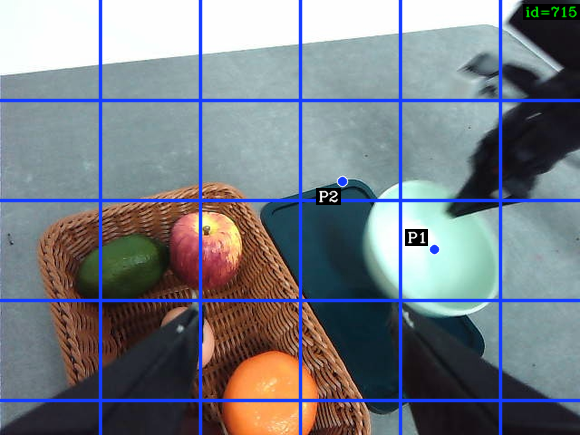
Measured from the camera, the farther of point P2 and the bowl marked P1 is point P2.
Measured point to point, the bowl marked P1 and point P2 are 17.0 cm apart.
